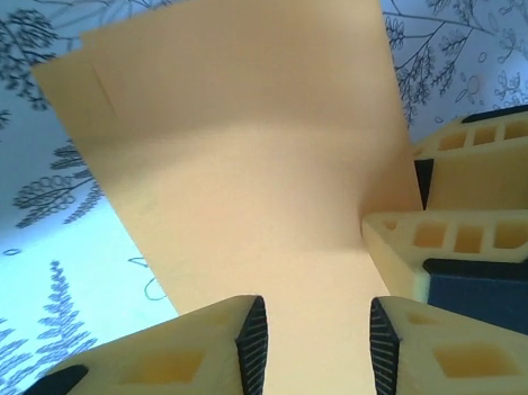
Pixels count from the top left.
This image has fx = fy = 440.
end-effector offset to the paper at [252, 132]:
21 millimeters left, 18 millimeters up and 57 millimeters forward
